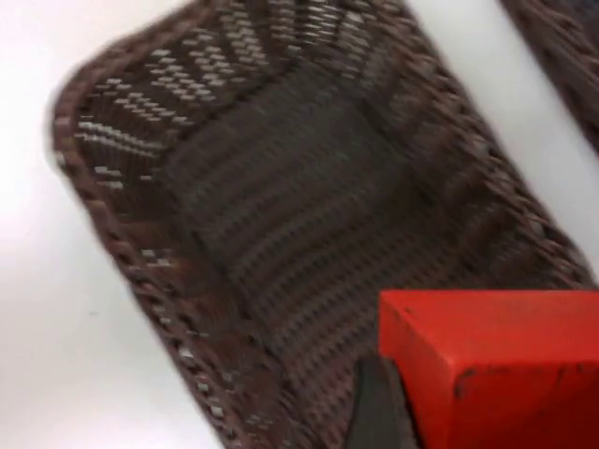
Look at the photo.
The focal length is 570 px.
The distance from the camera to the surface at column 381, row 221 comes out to 32.7 cm.
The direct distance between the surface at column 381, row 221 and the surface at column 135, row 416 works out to 17.9 cm.
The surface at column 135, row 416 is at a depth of 32.7 cm.
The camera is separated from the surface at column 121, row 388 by 32.9 cm.
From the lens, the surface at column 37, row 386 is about 32.9 cm away.
